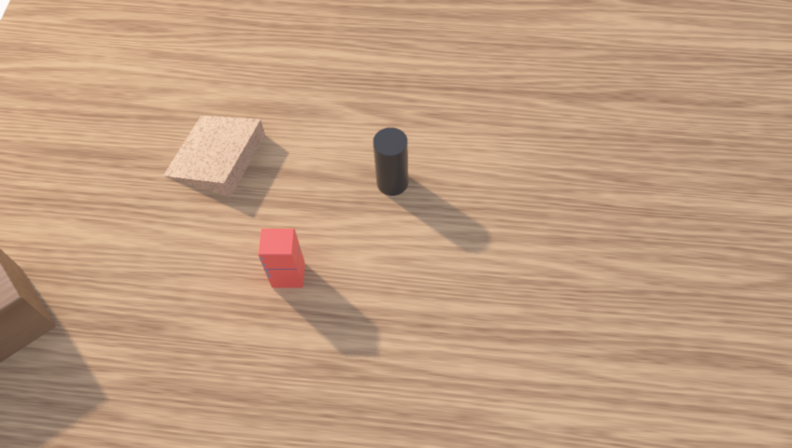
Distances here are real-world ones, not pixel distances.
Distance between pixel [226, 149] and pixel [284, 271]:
14.2 cm
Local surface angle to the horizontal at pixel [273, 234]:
0 degrees
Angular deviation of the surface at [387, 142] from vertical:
90 degrees
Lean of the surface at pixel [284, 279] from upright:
0 degrees
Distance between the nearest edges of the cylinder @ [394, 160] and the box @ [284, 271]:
9.3 cm
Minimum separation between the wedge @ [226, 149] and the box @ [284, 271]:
7.9 cm
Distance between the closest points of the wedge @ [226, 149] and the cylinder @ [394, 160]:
11.5 cm
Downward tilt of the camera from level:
61 degrees
